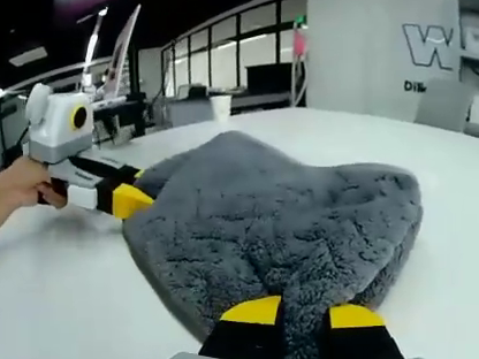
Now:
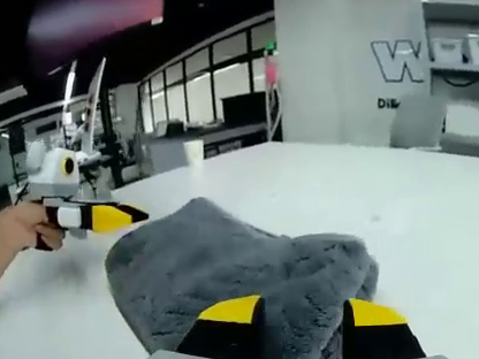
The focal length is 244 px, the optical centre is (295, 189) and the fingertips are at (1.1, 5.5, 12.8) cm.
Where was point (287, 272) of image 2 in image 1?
[332, 199]
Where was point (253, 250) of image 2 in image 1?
[293, 174]
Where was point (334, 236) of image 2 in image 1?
[384, 167]
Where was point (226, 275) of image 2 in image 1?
[264, 194]
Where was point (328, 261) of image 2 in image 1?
[378, 193]
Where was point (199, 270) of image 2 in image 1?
[233, 189]
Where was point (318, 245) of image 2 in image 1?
[366, 175]
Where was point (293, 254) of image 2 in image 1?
[338, 182]
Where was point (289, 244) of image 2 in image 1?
[333, 172]
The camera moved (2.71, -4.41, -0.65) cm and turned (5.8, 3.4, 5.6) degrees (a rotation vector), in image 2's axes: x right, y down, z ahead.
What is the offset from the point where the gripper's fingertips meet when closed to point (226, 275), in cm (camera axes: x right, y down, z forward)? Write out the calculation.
Match in image 1: (264, 194)
Lens distortion: too large to triangulate
Depth by eye ≈ 16.9 cm
Right of the camera ≈ -5.2 cm
Down from the camera ≈ 6.4 cm
Offset = (right, down, depth) - fingertips = (-5.2, 6.4, 16.9) - (1.1, 5.5, 12.8) = (-6.3, 0.9, 4.1) cm
Would closing now pinch that exact spot? no
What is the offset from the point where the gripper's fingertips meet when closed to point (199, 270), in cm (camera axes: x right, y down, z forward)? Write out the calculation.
Match in image 1: (233, 189)
Lens distortion: too large to triangulate
Depth by eye ≈ 17.2 cm
Right of the camera ≈ -7.4 cm
Down from the camera ≈ 6.3 cm
Offset = (right, down, depth) - fingertips = (-7.4, 6.3, 17.2) - (1.1, 5.5, 12.8) = (-8.5, 0.8, 4.4) cm
Would closing now pinch that exact spot? no
